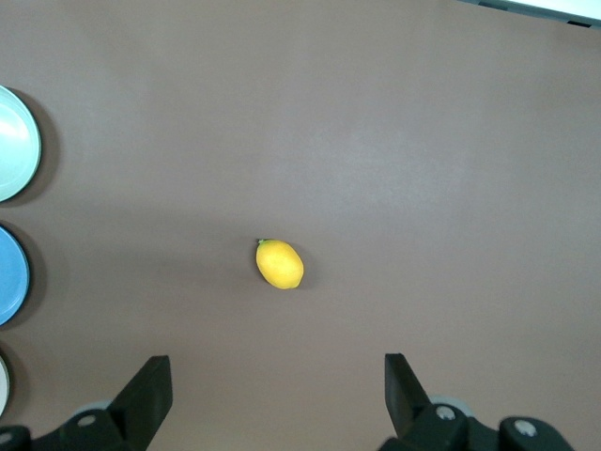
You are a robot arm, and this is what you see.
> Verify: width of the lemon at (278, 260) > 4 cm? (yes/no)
yes
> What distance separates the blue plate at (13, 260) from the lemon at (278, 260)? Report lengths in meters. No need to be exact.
0.45 m
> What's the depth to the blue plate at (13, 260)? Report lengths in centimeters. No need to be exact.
60 cm
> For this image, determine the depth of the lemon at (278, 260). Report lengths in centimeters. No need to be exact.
55 cm
